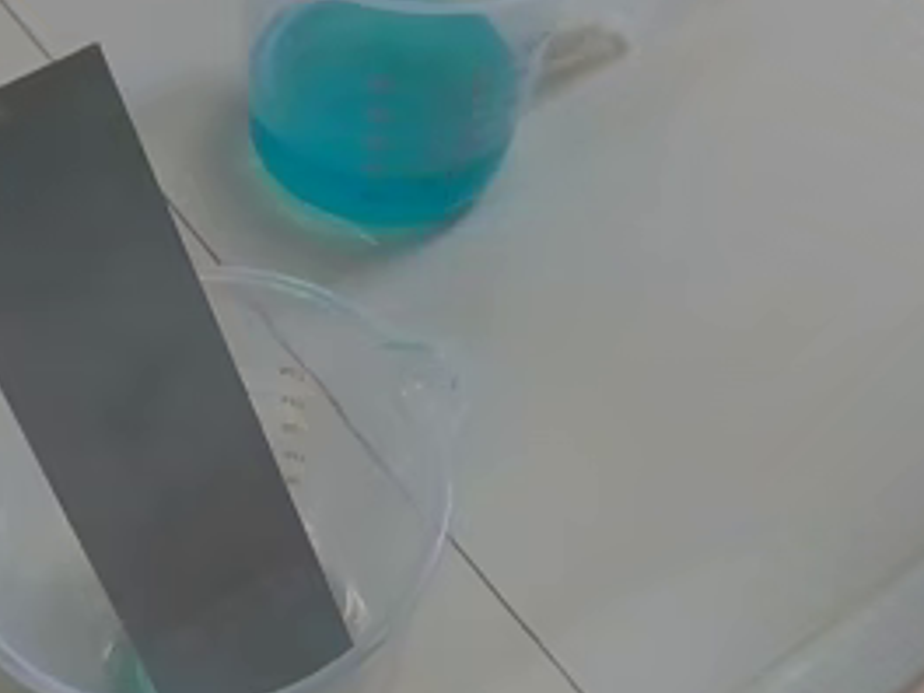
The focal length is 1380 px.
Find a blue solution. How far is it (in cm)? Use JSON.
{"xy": [386, 110], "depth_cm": 35.7}
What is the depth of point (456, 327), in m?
0.377
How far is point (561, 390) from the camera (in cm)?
36.6
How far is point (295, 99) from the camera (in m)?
0.366
